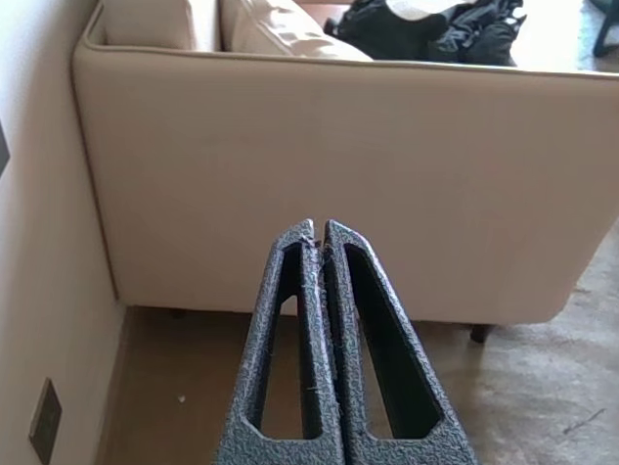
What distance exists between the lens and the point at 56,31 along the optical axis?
2.528 feet

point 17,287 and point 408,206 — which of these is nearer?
point 17,287

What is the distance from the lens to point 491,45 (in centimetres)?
126.3

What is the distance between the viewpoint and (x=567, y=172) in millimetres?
970

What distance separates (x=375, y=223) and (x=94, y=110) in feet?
1.50

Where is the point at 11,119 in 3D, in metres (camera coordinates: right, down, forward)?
(-0.304, -0.114, 0.636)

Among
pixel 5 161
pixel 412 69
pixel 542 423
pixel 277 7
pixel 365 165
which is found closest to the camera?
pixel 5 161

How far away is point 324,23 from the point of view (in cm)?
140.8

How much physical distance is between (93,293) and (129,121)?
29.3 centimetres

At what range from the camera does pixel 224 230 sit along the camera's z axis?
40.67 inches

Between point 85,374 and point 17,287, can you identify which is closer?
point 17,287

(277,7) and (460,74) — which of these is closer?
(460,74)

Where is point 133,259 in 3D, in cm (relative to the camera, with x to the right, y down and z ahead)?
(-30.4, 4.8, 107.7)

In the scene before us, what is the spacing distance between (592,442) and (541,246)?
1.413ft

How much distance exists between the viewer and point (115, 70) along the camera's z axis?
827mm

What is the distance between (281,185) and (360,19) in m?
0.46

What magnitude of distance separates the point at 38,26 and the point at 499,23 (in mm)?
928

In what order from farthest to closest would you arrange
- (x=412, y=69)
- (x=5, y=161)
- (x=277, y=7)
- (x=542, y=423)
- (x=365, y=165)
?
(x=542, y=423) → (x=277, y=7) → (x=365, y=165) → (x=412, y=69) → (x=5, y=161)

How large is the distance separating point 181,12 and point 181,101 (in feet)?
0.36

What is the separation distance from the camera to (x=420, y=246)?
3.517 ft

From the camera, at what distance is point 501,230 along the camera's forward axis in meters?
1.05

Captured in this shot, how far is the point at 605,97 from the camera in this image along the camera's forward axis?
88.3 cm

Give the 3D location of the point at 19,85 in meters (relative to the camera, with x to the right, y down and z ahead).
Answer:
(-0.302, -0.152, 0.653)
